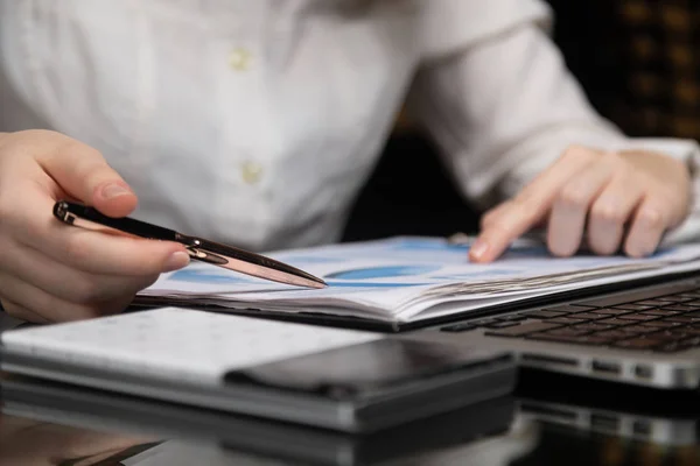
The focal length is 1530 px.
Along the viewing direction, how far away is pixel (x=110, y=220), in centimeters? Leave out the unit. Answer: 67.3
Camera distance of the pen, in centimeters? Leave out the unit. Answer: 67.3
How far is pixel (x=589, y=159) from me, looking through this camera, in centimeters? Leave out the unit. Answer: 94.2
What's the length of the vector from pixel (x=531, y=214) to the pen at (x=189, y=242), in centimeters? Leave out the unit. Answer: 29.3
